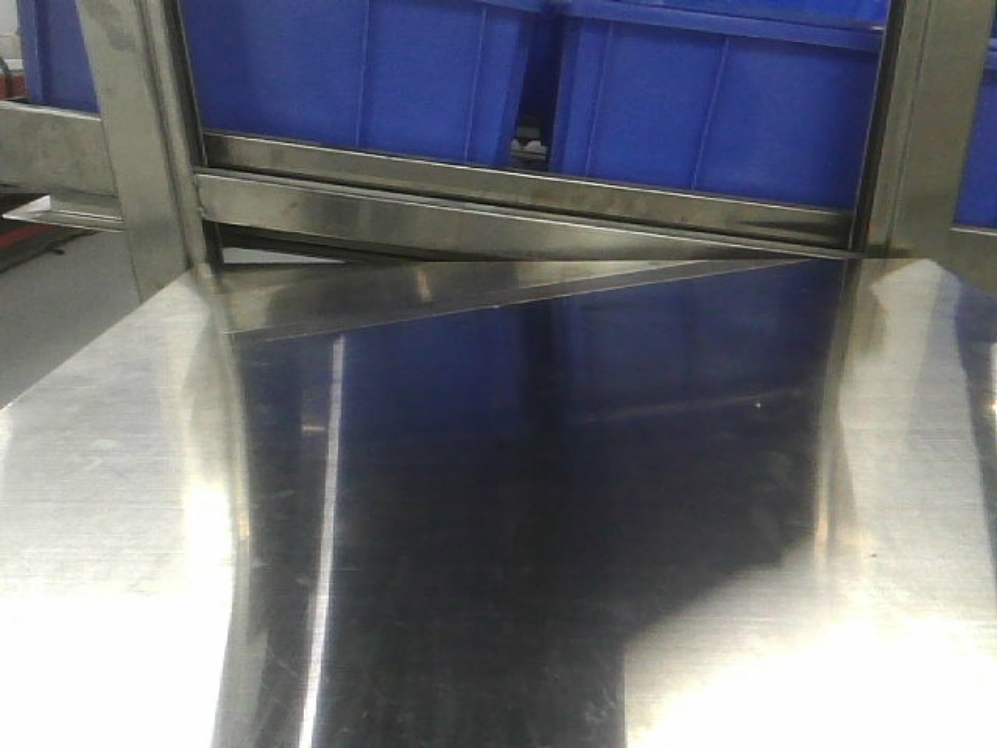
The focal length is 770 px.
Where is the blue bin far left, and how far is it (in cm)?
(58, 66), 70.4 cm
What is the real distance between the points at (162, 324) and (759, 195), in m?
0.56
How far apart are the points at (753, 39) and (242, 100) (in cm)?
45.7
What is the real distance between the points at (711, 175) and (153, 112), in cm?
48.4
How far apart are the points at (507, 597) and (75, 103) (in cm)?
68.2
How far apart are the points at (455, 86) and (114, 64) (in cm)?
27.8
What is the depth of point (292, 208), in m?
0.65
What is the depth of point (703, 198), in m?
0.70
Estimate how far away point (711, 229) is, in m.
0.69
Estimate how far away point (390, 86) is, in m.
0.69
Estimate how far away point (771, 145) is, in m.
0.69
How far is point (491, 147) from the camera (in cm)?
71.1
